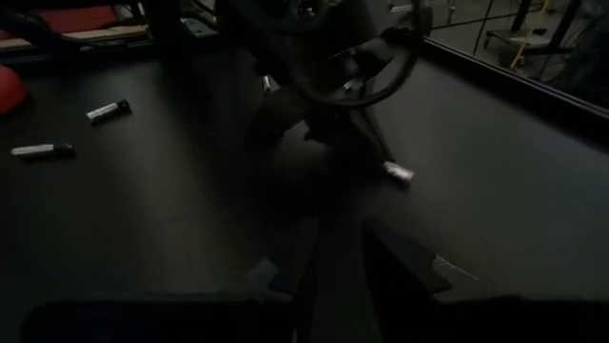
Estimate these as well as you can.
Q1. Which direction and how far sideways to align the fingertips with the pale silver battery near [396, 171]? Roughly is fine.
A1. That's 7 cm right.

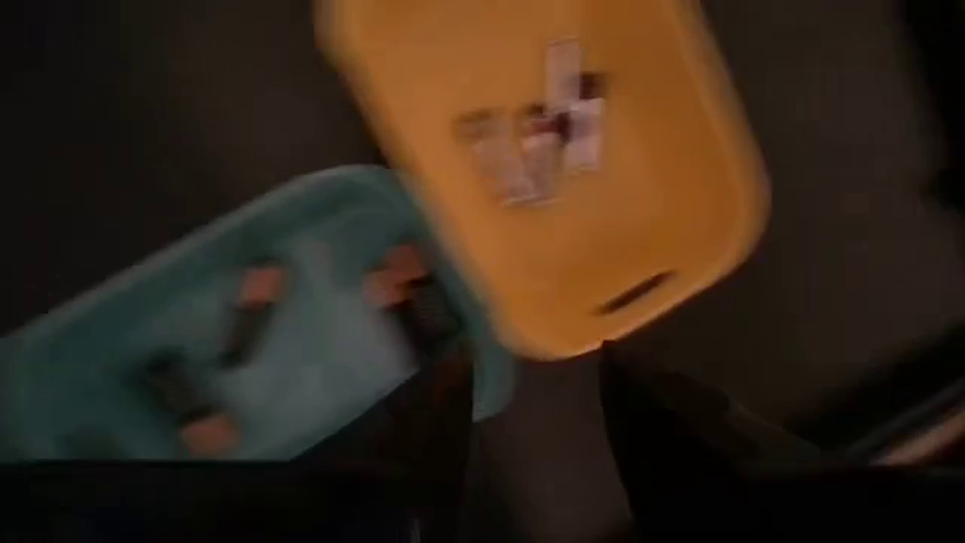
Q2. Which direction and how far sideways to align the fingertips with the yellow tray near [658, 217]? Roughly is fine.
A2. That's 7 cm right.

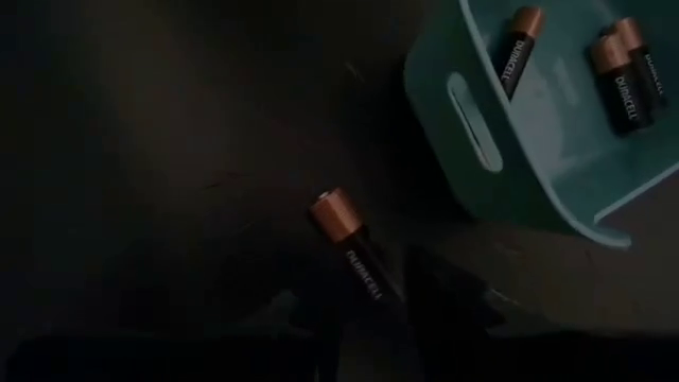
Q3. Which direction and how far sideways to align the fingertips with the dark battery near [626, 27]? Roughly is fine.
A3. That's 13 cm right.

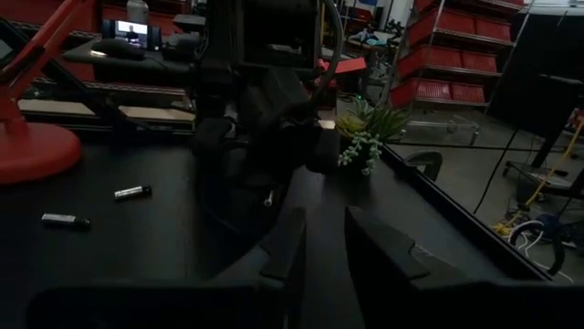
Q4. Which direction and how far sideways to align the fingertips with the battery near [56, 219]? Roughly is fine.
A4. That's 26 cm left.

